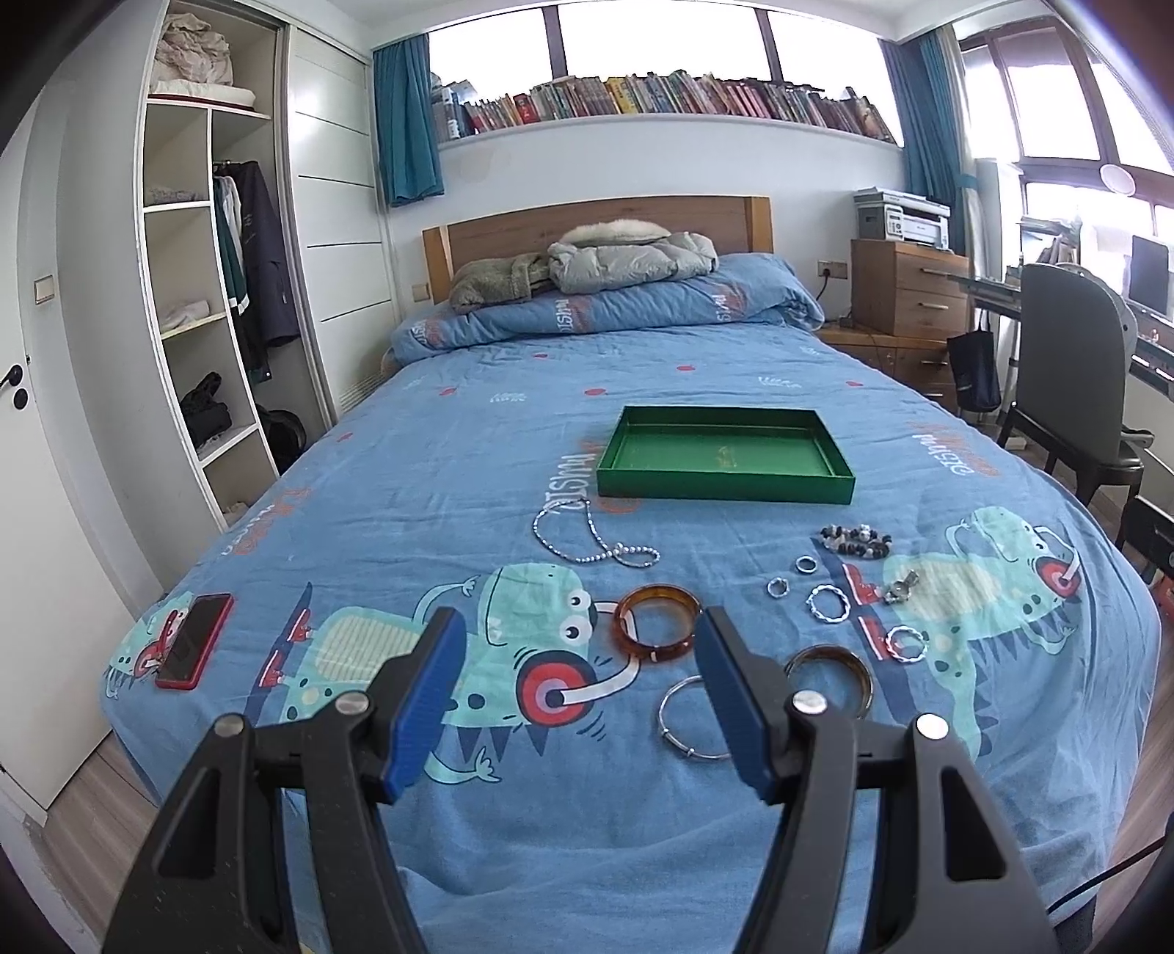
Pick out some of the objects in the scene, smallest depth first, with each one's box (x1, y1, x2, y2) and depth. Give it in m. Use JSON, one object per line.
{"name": "brown bangle", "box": [784, 644, 875, 719], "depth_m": 0.283}
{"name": "brown bangle", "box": [613, 584, 701, 663], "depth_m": 0.375}
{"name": "green tray", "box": [597, 406, 855, 504], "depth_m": 0.565}
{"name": "white printer", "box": [854, 189, 950, 250], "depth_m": 1.351}
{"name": "gray blanket", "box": [548, 233, 718, 294], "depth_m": 1.385}
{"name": "gray blanket", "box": [448, 253, 550, 314], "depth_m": 1.422}

